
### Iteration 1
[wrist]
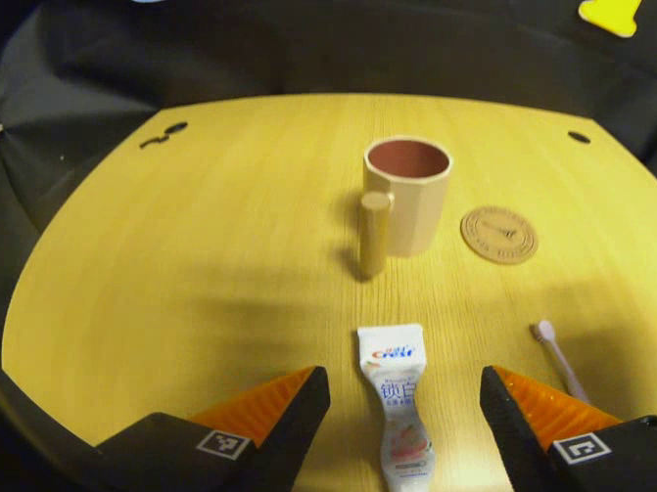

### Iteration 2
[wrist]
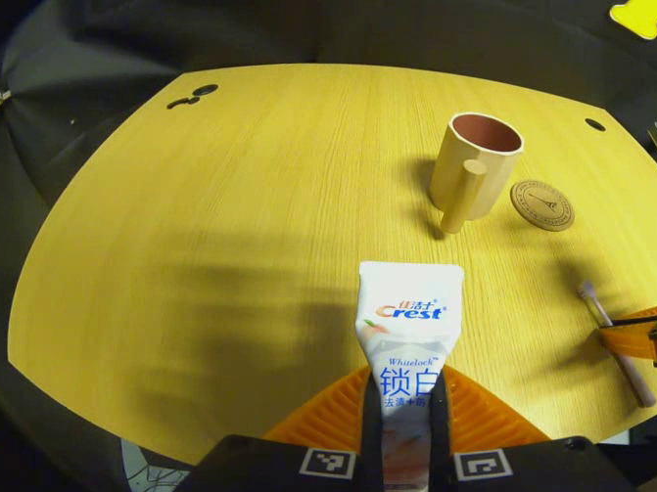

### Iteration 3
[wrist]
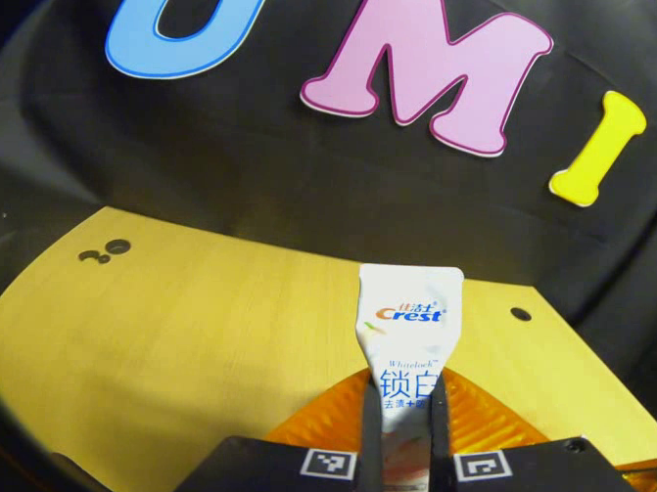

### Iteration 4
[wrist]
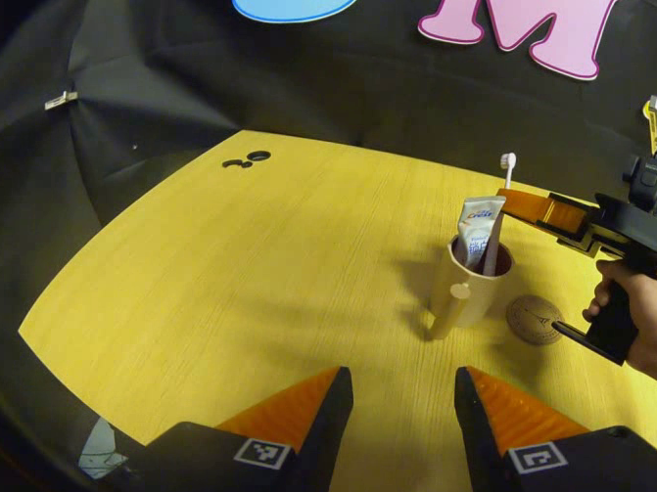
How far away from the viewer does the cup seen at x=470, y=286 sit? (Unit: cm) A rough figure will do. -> 30 cm.
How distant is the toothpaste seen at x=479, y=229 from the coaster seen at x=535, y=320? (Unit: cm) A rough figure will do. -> 19 cm.
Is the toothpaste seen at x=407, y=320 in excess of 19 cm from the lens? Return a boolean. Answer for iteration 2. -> False
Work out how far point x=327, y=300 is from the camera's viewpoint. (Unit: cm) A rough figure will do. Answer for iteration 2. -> 27 cm.
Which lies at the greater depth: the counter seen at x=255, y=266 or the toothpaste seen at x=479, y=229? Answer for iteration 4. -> The counter.
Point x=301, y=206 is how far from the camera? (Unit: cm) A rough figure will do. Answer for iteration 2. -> 34 cm.
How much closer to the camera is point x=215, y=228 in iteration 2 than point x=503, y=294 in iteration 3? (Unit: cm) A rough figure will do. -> 32 cm.
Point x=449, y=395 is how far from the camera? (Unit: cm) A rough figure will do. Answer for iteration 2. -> 10 cm.
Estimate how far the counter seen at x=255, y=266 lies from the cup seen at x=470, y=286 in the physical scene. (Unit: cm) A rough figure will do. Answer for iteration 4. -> 29 cm.
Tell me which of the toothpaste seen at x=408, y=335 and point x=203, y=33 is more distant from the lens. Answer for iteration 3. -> Point x=203, y=33.
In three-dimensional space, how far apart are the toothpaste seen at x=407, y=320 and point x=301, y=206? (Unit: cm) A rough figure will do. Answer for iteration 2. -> 24 cm.
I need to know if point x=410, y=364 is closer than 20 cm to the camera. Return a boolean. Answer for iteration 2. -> True
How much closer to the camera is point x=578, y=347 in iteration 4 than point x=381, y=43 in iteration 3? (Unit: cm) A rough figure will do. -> 6 cm.
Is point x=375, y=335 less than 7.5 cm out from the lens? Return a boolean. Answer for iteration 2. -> False
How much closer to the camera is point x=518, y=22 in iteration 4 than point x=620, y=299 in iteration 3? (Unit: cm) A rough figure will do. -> 24 cm.
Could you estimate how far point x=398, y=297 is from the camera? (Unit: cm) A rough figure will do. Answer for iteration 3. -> 14 cm.
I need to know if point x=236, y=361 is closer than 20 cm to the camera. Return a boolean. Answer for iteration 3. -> False
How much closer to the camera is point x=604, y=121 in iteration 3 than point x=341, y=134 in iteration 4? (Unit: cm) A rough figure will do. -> 31 cm.
